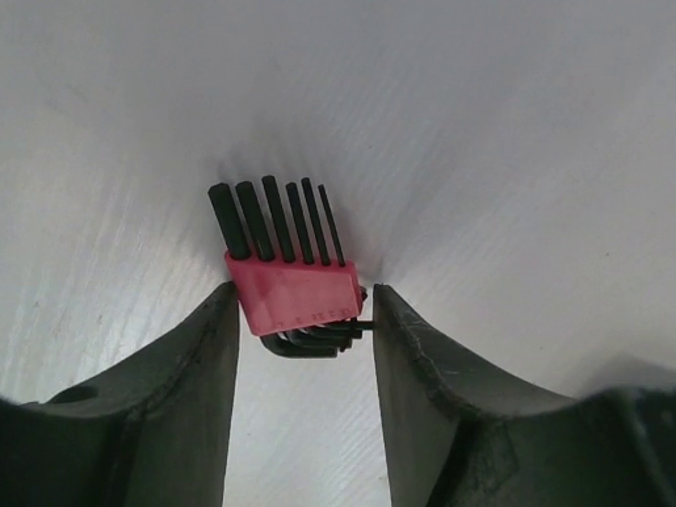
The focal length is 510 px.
As for pixel [378, 280] and pixel [544, 376], the farther away is pixel [544, 376].
The picture puts pixel [332, 456] at a depth of 20.0 cm.
Relative to the camera, pixel [348, 490] sits at a depth of 21.5 cm.
The distance from the camera to pixel [625, 285] is 16.2 cm.
Comparing pixel [607, 126] with pixel [412, 413], the object at greater depth is pixel [607, 126].
Pixel [607, 126] and pixel [348, 490] sit about 16.8 cm from each other.
